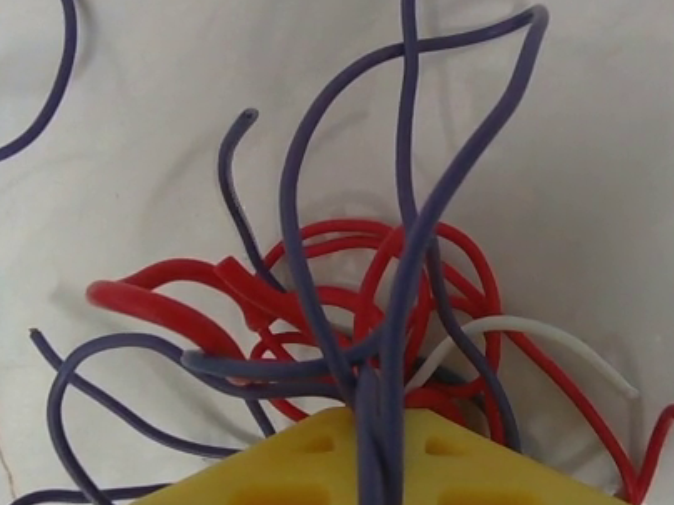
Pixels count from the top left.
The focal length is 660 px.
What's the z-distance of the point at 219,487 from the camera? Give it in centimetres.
The camera is 7.3 cm from the point at 219,487.
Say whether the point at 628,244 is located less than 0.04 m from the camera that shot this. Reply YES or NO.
NO
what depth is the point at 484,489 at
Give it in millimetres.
The camera is 72 mm from the point at 484,489.
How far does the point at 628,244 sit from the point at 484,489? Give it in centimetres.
That's roughly 4.1 cm.
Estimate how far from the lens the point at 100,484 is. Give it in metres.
Estimated at 0.129 m.
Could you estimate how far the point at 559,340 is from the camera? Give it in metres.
Estimated at 0.093 m.
